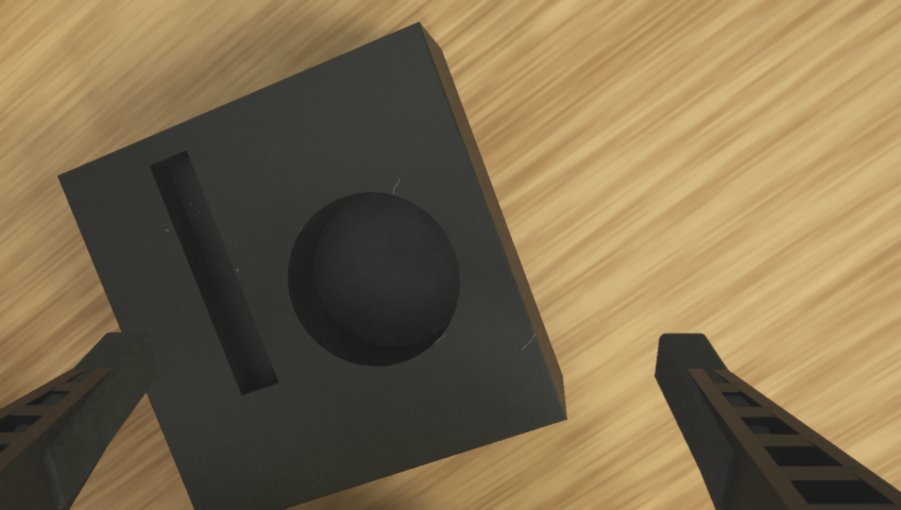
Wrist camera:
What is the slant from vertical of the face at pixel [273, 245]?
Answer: Approx. 90 degrees.
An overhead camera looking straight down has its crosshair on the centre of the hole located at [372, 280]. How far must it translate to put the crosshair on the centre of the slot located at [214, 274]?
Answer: Approx. 4.1 centimeters.
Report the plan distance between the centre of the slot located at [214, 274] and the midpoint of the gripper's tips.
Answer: Approx. 5.7 centimeters.
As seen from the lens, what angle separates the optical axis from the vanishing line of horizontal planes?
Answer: Approx. 80 degrees.
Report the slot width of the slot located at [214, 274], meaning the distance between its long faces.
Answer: Approx. 1.1 centimeters.
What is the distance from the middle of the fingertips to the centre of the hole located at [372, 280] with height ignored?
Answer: Approx. 1.8 centimeters.
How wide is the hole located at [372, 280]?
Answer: Approx. 4.3 centimeters.
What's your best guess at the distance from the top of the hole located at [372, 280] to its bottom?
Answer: Approx. 2.1 centimeters.
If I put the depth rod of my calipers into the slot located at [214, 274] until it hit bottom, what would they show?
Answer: Approx. 0.9 centimeters.
